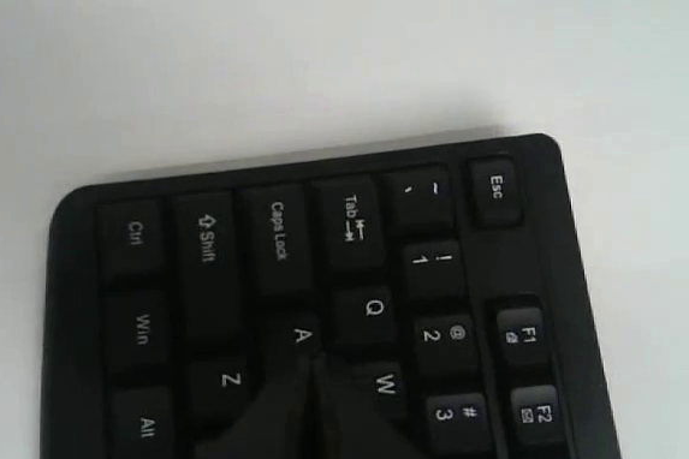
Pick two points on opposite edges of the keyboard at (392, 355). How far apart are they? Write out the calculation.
Actual span ≈ 14.0 cm
Opposite edges: (45, 355), (599, 355)
Span in pixels = 599 − 45 = 554 px
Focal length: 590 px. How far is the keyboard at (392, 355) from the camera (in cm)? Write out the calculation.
Distance from the camera = focal length × actual span ÷ span in pixels = 590 × 14.0 ÷ 554 = 14.9 cm
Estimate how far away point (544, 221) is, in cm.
15.4
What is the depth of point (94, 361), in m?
0.15
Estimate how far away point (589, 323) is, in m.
0.15
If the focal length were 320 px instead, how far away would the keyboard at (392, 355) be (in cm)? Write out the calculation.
Distance from the camera = focal length × actual span ÷ span in pixels = 320 × 14.0 ÷ 554 = 8.1 cm
